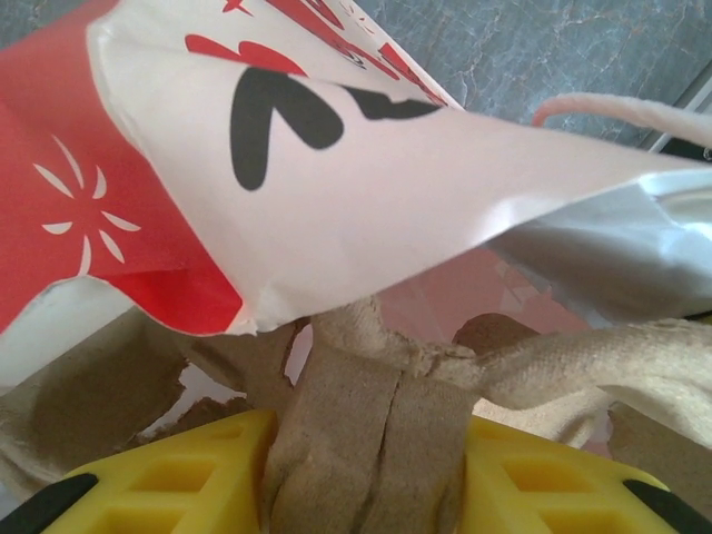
(1) If I'm looking through this camera, how far away is point (630, 235), in centimetres?
Solution: 5.8 cm
(2) Can you measure point (348, 471) to point (539, 394), in centimetres?
Solution: 3.0 cm
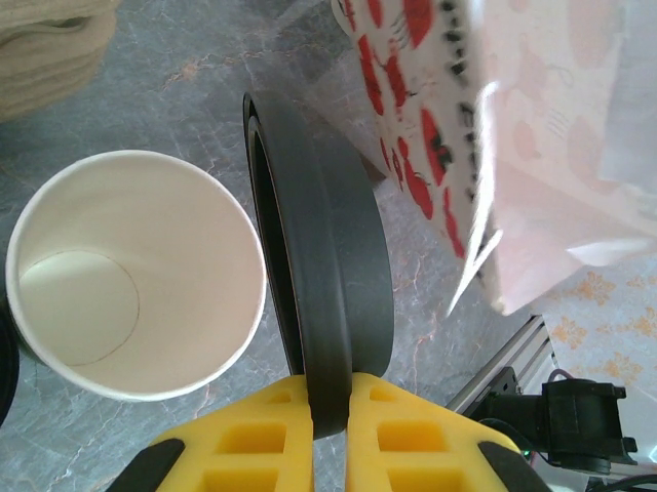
(3) If I'm looking through this camera, how far away is point (237, 279), in centimetres?
Solution: 17.4 cm
(4) Can you measure point (64, 233) to point (159, 32), in centimetres?
Solution: 18.5 cm
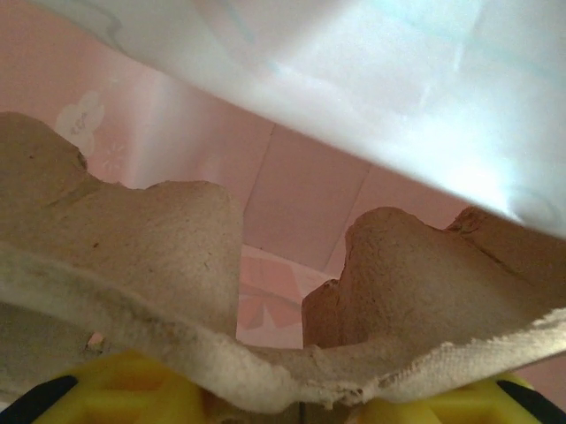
(5) If I'm looking through this camera, how far away is point (522, 306), in centimetres?
Solution: 6.1 cm
(6) Can you measure point (130, 251) to point (522, 306), in centimetres?
Solution: 7.1 cm
